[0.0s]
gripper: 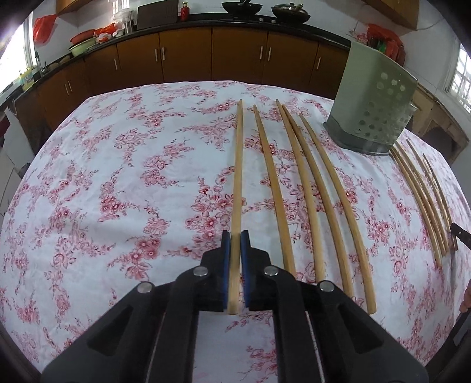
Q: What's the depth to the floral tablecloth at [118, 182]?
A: From the lens, the floral tablecloth at [118, 182] is about 152 mm away.
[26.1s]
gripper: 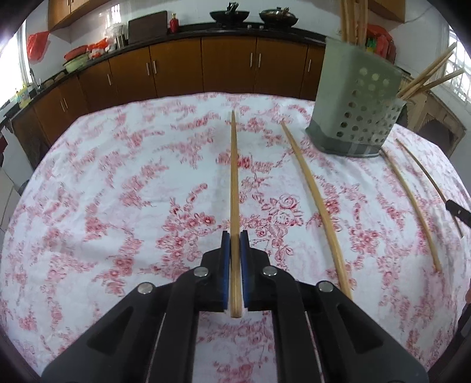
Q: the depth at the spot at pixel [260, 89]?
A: In camera coordinates, the spot at pixel [260, 89] has a depth of 1207 mm.
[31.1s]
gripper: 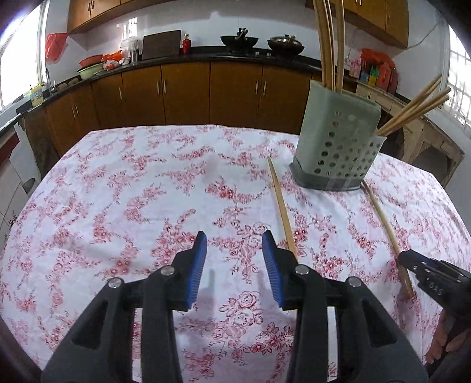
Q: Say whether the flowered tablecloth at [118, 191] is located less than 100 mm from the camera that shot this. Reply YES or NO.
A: NO
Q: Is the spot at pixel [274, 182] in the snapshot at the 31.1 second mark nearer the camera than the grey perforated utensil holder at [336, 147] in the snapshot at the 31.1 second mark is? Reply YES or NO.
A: NO
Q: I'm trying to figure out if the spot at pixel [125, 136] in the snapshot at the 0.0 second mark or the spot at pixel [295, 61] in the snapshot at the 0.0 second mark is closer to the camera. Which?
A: In the comparison between the spot at pixel [125, 136] in the snapshot at the 0.0 second mark and the spot at pixel [295, 61] in the snapshot at the 0.0 second mark, the closer to the camera is the spot at pixel [125, 136] in the snapshot at the 0.0 second mark.
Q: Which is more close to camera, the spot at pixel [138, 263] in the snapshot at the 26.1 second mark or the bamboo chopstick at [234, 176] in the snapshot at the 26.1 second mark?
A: When the spot at pixel [138, 263] in the snapshot at the 26.1 second mark and the bamboo chopstick at [234, 176] in the snapshot at the 26.1 second mark are compared by distance to the camera, the closer is the spot at pixel [138, 263] in the snapshot at the 26.1 second mark.
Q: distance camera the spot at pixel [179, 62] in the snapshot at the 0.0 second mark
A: The spot at pixel [179, 62] in the snapshot at the 0.0 second mark has a depth from the camera of 1026 mm.
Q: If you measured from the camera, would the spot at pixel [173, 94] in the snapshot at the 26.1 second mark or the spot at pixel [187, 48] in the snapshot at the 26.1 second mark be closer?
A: Looking at the spot at pixel [173, 94] in the snapshot at the 26.1 second mark and the spot at pixel [187, 48] in the snapshot at the 26.1 second mark, what sits nearer the lens is the spot at pixel [187, 48] in the snapshot at the 26.1 second mark.
